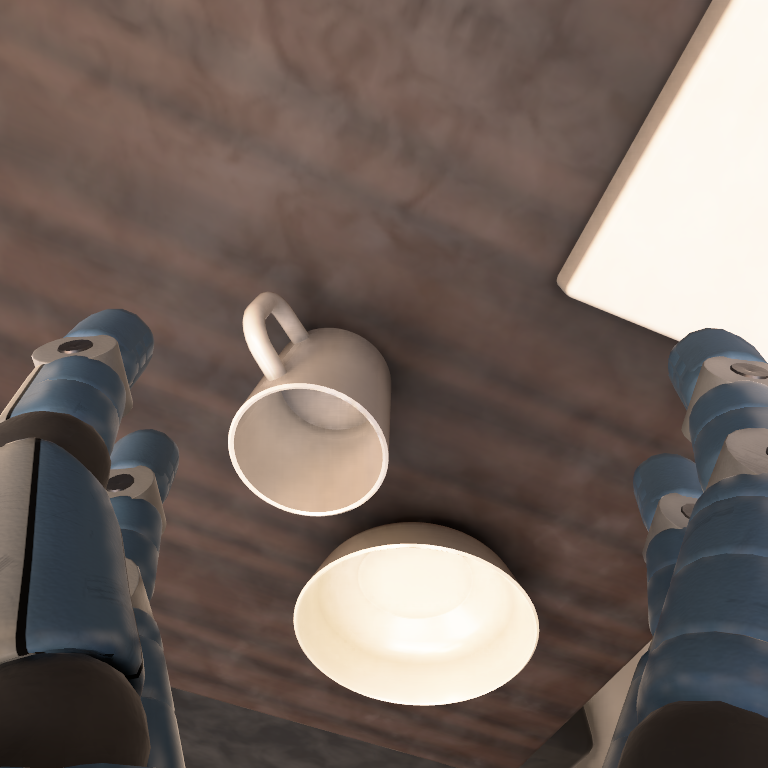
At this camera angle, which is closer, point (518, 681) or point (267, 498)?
point (267, 498)

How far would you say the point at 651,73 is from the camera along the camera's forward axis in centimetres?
24.1

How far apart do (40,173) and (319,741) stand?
0.69m

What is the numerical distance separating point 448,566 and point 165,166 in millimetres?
342

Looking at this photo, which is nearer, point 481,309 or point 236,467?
point 236,467

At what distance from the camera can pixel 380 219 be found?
0.28 metres

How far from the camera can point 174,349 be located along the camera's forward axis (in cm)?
32.9

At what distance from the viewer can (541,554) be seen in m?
0.39

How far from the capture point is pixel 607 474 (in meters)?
0.35

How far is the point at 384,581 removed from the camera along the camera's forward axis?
408 millimetres

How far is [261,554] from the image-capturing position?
1.356 ft

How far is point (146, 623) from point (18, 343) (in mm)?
327

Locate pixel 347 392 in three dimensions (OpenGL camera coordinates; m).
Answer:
(-0.018, -0.004, -0.241)

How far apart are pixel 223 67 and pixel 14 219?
16.0cm

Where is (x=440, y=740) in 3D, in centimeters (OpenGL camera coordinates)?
(6.0, -38.1, -52.5)

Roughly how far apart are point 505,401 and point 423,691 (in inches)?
10.22

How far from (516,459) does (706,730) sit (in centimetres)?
32.1

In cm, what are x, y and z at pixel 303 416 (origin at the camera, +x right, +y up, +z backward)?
(-5.6, -2.2, -34.0)

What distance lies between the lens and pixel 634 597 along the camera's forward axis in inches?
16.03

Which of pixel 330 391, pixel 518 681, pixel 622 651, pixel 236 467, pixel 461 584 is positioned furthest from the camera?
pixel 518 681

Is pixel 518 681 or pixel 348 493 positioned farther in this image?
pixel 518 681

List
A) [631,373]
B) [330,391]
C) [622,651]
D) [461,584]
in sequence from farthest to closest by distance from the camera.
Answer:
[622,651], [461,584], [631,373], [330,391]

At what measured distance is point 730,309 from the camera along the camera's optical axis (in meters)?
0.26
